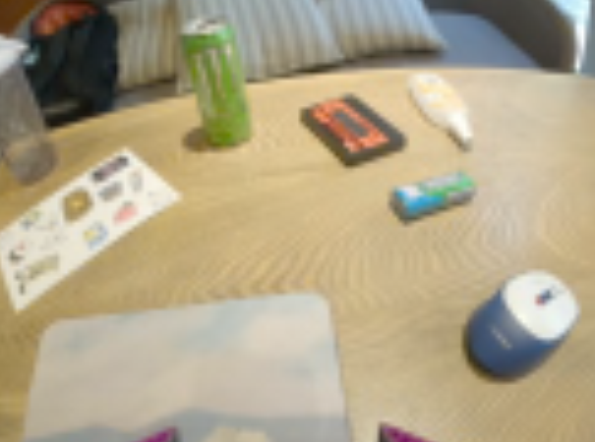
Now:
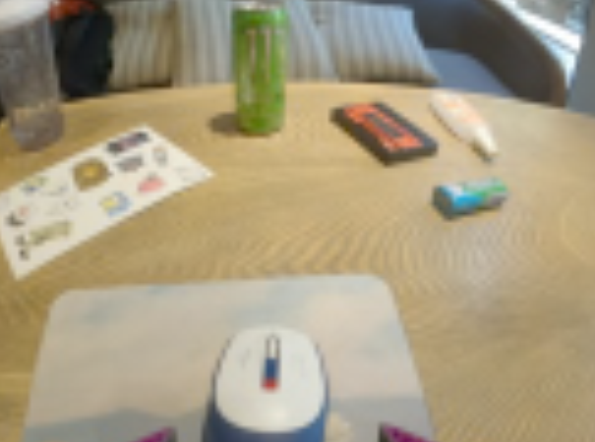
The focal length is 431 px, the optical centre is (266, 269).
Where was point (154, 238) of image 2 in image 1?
[126, 267]
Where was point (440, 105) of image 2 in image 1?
[417, 89]
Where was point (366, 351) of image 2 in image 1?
[297, 370]
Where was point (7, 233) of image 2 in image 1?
[8, 268]
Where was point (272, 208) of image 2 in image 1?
[230, 228]
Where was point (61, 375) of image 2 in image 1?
[49, 397]
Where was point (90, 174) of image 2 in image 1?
[77, 205]
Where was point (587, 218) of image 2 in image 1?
[573, 204]
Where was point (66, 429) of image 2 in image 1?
[52, 441]
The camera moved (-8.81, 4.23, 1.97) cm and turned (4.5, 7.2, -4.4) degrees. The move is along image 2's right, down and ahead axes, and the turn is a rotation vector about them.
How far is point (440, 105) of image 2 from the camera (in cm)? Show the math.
Same point in image 1: (417, 89)
Lens distortion: too large to triangulate
Estimated depth ~ 51.7 cm
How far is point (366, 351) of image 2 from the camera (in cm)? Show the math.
Same point in image 1: (297, 370)
Lens distortion: small
Without the rotation = (297, 370) rotated by (-4.5, -7.2, 4.4) degrees = (234, 407)
Shift in x = 234 - 366 = -132 px
Pixels from centre = 234 - 266 = -32 px
Depth = (focal length * move right - pixels from centre * move ahead) / shift = (431 * (-8.81) - (-32) * 1.97) / (-132) = (-3797.11 - (-63.04)) / (-132) = -3734.07 / (-132) = 28.3 cm
